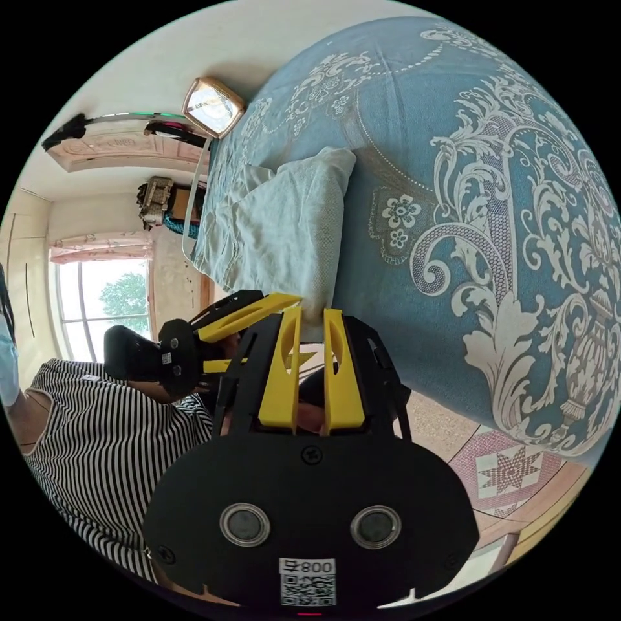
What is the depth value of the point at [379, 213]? 185mm from the camera.
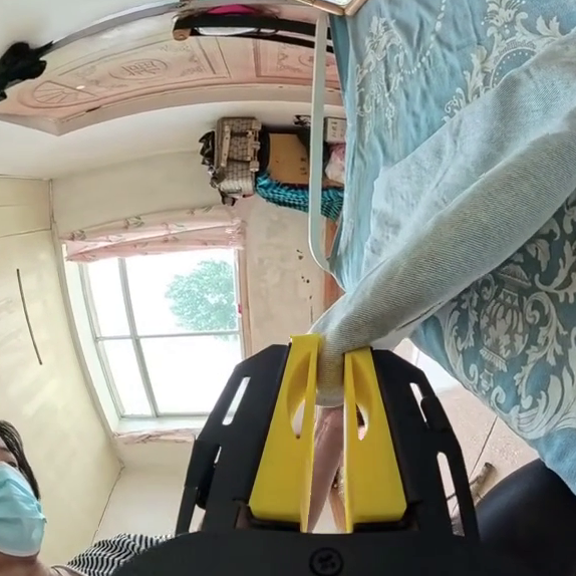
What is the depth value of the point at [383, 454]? 62mm from the camera.
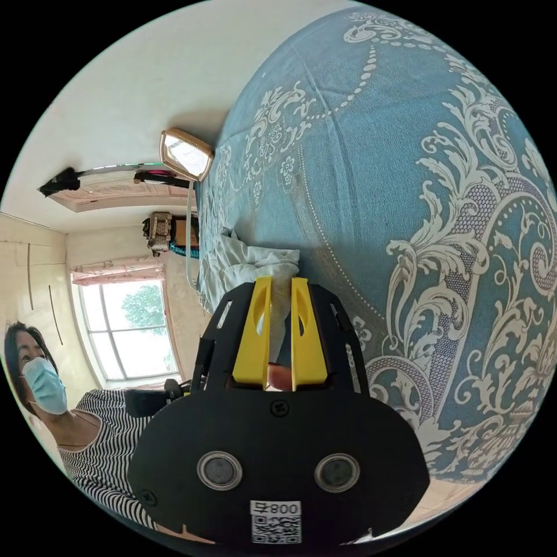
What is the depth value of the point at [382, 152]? 121mm from the camera.
